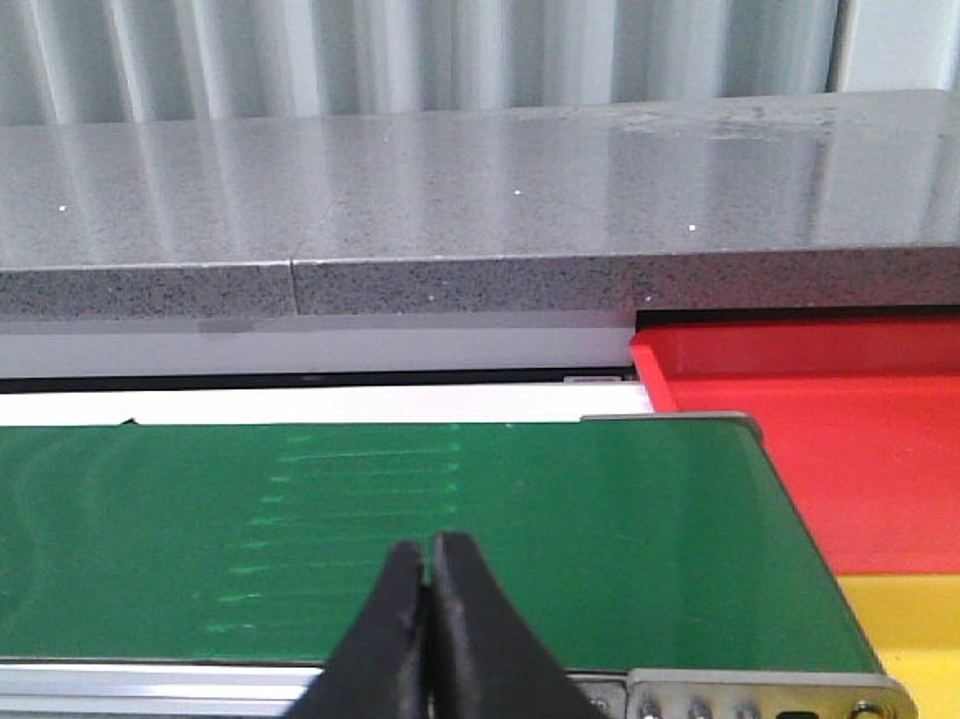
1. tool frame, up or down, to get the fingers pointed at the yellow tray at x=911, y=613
Go down.
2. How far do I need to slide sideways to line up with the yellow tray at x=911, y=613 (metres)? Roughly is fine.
About 0.19 metres to the right, I think.
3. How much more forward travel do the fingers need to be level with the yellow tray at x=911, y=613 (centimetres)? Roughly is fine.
Estimated 17 centimetres.
